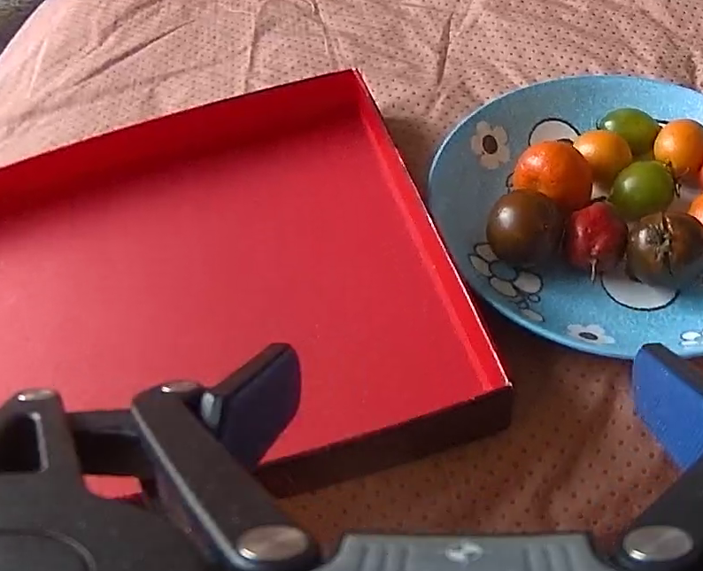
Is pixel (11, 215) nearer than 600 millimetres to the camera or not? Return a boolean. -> True
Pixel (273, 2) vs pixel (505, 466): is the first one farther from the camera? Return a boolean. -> True
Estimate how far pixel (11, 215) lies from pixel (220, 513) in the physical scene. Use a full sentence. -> The vector from pixel (220, 513) to pixel (11, 215) has a length of 391 millimetres.
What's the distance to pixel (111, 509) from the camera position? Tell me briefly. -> The distance from the camera to pixel (111, 509) is 71 millimetres.
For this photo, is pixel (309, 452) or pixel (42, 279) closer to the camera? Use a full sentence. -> Of pixel (42, 279) and pixel (309, 452), the one nearer the lens is pixel (309, 452).
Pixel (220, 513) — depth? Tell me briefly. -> The camera sees pixel (220, 513) at a depth of 73 millimetres.
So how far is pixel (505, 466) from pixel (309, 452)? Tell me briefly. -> Between pixel (505, 466) and pixel (309, 452), the distance is 80 millimetres.
